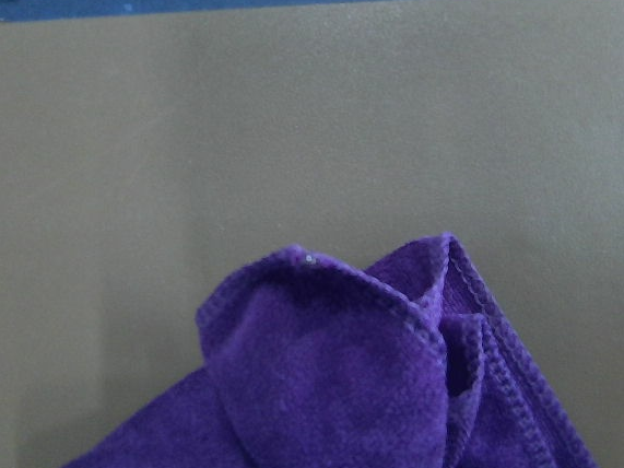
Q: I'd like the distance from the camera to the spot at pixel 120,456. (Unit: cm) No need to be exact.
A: 15
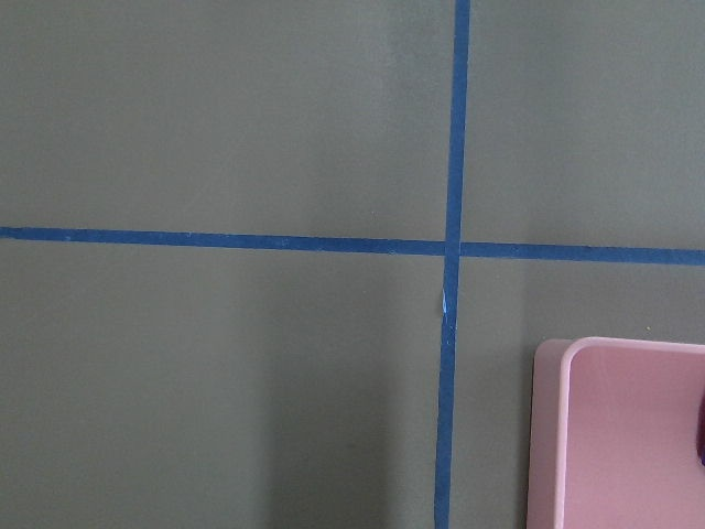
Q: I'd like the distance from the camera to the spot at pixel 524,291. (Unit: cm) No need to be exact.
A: 34
